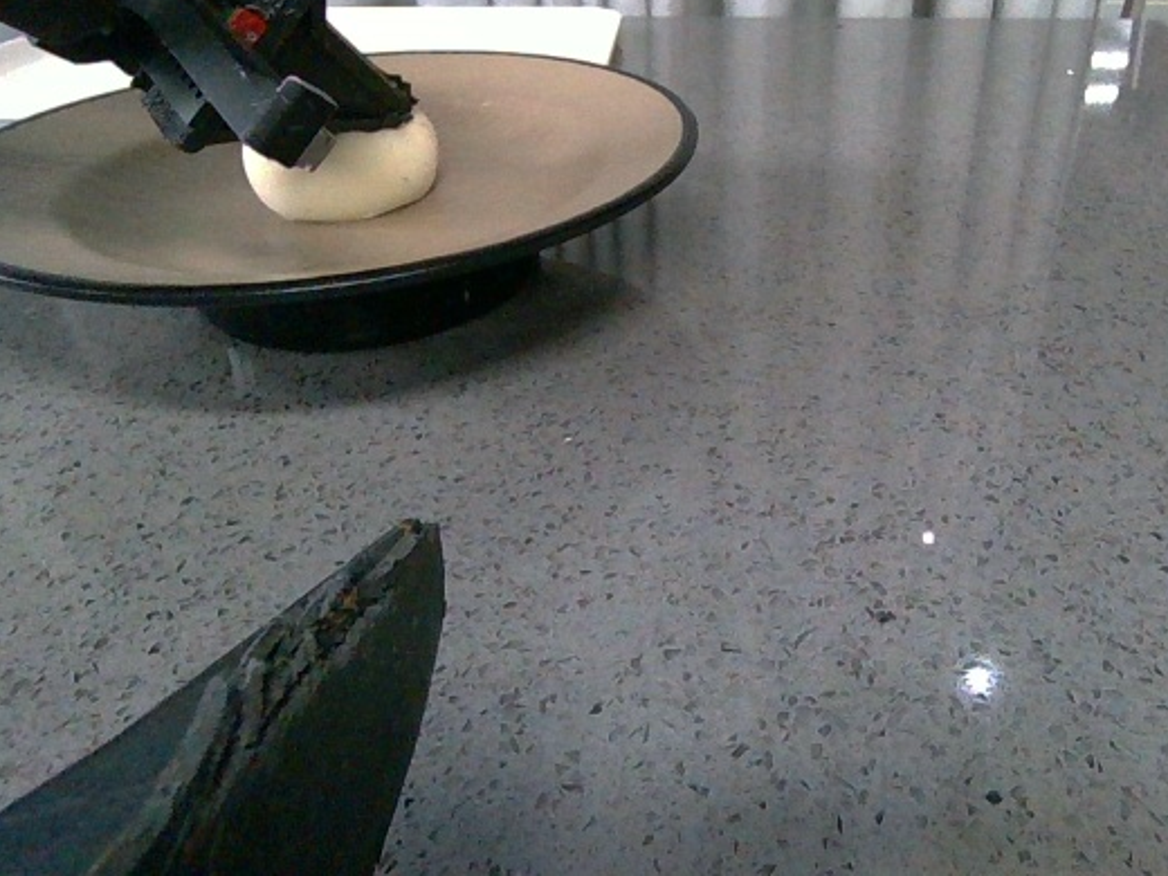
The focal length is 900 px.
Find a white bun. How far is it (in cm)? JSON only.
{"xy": [373, 174], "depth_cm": 27.8}
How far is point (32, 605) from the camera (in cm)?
17.7
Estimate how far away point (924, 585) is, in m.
0.185
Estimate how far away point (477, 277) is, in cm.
29.7
